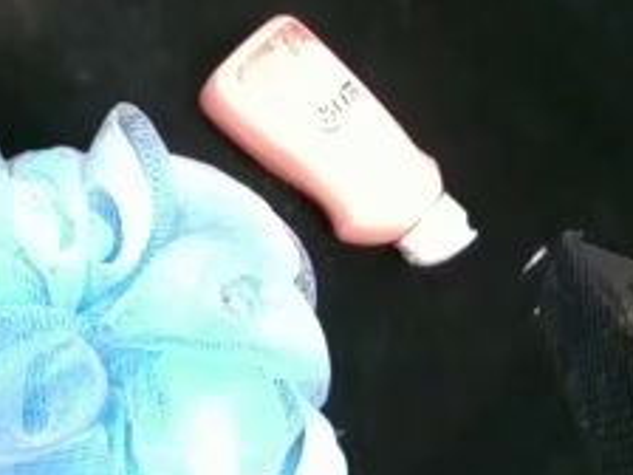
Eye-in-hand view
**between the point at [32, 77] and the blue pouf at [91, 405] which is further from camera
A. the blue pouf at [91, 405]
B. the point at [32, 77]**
B. the point at [32, 77]

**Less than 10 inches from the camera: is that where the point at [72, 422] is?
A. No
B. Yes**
B. Yes

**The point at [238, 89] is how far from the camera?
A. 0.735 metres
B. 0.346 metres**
B. 0.346 metres

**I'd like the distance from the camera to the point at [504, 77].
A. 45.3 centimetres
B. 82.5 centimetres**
A. 45.3 centimetres

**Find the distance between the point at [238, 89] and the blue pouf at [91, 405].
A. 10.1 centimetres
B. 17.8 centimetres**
B. 17.8 centimetres

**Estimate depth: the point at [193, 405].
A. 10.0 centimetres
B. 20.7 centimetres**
B. 20.7 centimetres

